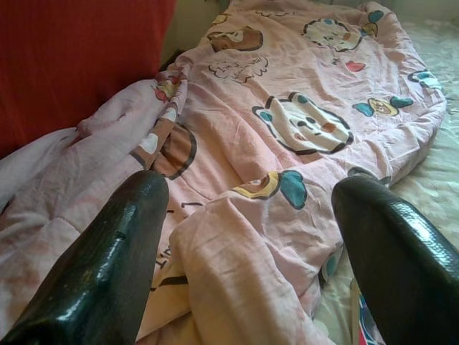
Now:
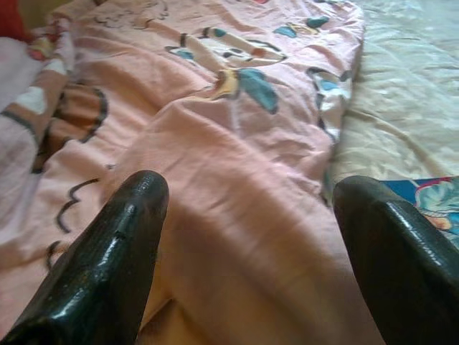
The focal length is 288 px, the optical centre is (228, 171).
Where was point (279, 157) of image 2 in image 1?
[291, 243]
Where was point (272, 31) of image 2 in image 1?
[352, 106]
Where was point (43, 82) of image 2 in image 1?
[159, 129]
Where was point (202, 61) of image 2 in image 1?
[277, 126]
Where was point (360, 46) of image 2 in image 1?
[420, 148]
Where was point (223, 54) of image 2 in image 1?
[297, 123]
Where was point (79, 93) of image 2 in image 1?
[180, 137]
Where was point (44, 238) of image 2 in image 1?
hidden
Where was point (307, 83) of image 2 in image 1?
hidden
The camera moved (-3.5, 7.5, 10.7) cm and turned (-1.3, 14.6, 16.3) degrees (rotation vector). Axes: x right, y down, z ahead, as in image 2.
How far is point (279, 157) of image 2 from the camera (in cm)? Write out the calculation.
In image 1: (291, 243)
Lens distortion: small
Without the rotation = (291, 243) rotated by (1.3, -14.6, -16.3) degrees = (234, 224)
Parallax in y = 224 − 157 = 67 px
Pixels from centre = 224 − 171 = 53 px
Depth = (focal length × move down − pixels from centre × move ahead) ÷ parallax = (288 × 7.5 − 53 × 10.7) ÷ 67 = (2160 − 567.1) ÷ 67 = 1592.9 ÷ 67 = 23.8 cm
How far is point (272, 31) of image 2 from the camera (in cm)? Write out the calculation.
In image 1: (352, 106)
Lens distortion: small
Without the rotation = (352, 106) rotated by (1.3, -14.6, -16.3) degrees = (251, 83)
Parallax in y = 83 − 31 = 52 px
Pixels from centre = 83 − 171 = -88 px
Depth = (focal length × move down − pixels from centre × move ahead) ÷ parallax = (288 × 7.5 − (-88) × 10.7) ÷ 52 = (2160 − (-941.6)) ÷ 52 = 3101.6 ÷ 52 = 59.6 cm
